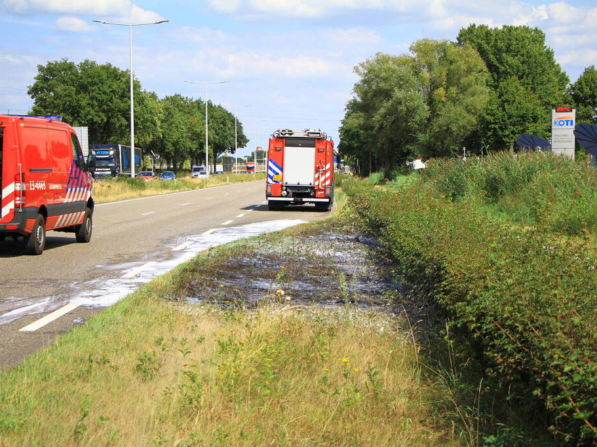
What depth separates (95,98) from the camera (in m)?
64.3

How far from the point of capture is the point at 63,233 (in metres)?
17.8

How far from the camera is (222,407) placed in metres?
4.44

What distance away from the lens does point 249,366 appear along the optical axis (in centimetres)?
505

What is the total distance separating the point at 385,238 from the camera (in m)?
11.0

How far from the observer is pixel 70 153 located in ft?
48.4

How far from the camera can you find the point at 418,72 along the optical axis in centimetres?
6017

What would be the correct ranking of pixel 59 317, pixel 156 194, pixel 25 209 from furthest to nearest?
pixel 156 194
pixel 25 209
pixel 59 317

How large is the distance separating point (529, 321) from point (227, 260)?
7961 mm

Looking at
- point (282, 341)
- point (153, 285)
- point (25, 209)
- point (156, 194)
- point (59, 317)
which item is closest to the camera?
point (282, 341)

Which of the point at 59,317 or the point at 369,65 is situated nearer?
the point at 59,317

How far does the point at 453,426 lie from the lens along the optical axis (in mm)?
4256

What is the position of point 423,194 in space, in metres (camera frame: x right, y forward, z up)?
(2.51, 14.95, 0.58)

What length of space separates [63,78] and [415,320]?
62217 millimetres

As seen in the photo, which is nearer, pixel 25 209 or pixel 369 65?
pixel 25 209

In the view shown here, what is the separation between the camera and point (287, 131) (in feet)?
91.5

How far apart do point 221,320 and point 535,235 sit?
125 inches

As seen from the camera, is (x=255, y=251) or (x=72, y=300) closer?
(x=72, y=300)

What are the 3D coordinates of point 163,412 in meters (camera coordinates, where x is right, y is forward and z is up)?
(-0.79, 4.33, -1.11)

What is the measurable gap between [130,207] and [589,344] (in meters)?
26.0

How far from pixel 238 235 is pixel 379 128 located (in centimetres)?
4551

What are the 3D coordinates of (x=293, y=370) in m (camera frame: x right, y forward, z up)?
(-0.04, 5.18, -1.03)

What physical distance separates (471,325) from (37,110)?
6549 cm
